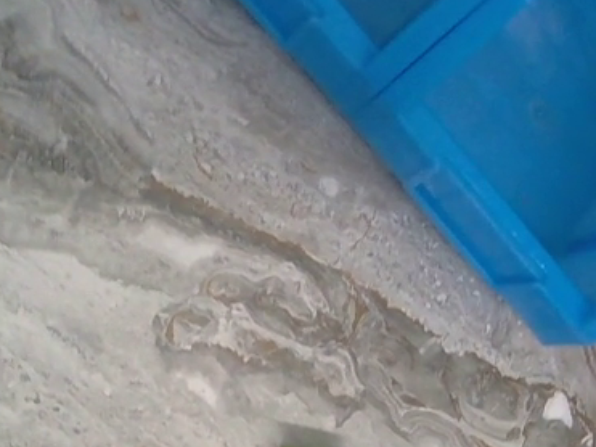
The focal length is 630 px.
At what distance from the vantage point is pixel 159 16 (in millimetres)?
302

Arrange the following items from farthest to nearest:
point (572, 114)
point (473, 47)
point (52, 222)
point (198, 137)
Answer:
1. point (572, 114)
2. point (198, 137)
3. point (52, 222)
4. point (473, 47)

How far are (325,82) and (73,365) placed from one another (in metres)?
0.164

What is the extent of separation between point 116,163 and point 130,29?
0.063m

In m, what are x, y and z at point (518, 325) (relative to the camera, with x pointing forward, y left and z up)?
(0.340, -0.121, -0.056)

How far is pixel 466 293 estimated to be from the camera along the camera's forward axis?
0.332 m

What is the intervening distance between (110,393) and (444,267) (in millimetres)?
177

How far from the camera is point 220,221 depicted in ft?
0.960

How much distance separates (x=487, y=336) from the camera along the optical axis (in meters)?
0.332

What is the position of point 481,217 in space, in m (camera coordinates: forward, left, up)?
(0.281, -0.082, 0.002)

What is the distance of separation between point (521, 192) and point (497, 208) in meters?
0.085

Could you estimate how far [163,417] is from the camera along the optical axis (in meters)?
0.266

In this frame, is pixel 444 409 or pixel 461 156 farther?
pixel 444 409

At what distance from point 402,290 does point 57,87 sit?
186mm

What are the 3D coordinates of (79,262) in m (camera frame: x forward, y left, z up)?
(0.267, 0.092, -0.017)

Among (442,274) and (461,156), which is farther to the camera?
(442,274)

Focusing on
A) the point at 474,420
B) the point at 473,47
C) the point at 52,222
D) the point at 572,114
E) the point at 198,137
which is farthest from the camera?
the point at 572,114

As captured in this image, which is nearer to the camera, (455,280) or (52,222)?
(52,222)

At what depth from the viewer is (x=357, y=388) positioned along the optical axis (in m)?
0.300

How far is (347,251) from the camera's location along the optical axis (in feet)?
1.025

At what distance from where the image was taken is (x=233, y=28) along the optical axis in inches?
12.35

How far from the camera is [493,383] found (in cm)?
32.8

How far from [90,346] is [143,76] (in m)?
0.123
